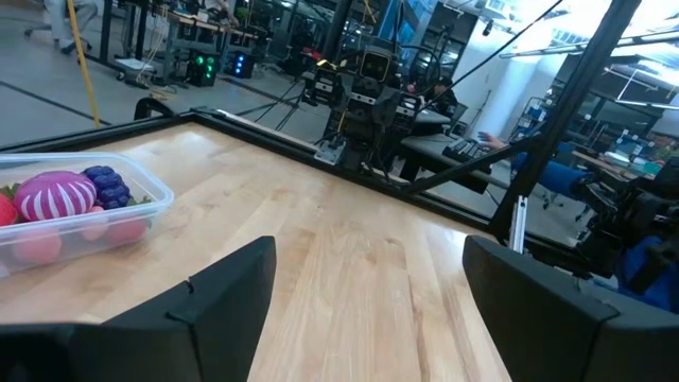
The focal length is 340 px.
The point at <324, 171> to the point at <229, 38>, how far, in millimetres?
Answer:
~4129 mm
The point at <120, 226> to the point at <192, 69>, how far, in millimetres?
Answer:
~4157 mm
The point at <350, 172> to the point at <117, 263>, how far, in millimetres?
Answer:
~495 mm
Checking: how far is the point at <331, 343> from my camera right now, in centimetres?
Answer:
That's 31.0 cm.
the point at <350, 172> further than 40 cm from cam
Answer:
Yes
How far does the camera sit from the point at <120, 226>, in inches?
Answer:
I'd estimate 12.1 in.
